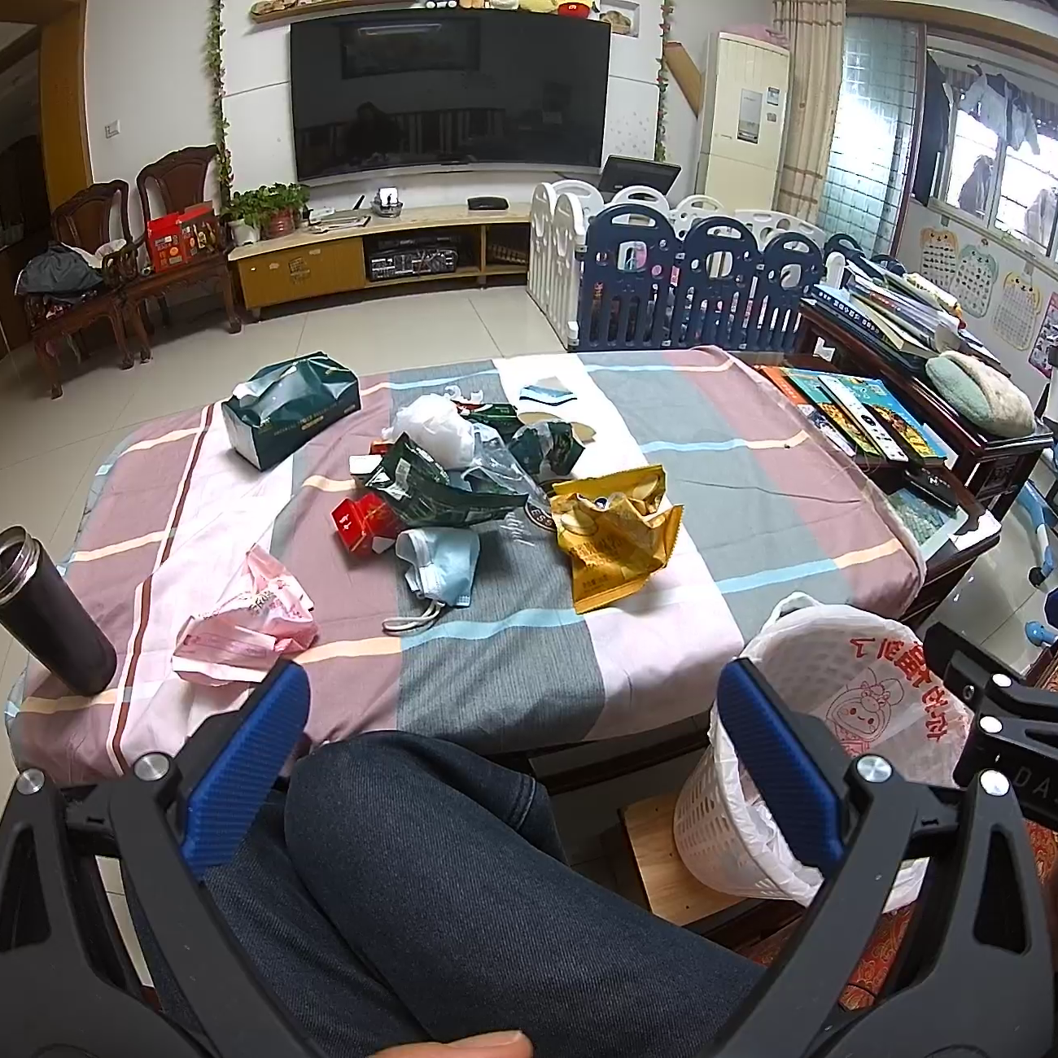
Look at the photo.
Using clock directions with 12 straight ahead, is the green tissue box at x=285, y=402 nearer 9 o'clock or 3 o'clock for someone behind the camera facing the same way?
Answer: 9 o'clock
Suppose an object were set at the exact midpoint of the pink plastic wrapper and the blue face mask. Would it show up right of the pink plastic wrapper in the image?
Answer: yes
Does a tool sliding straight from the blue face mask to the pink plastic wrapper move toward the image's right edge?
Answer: no
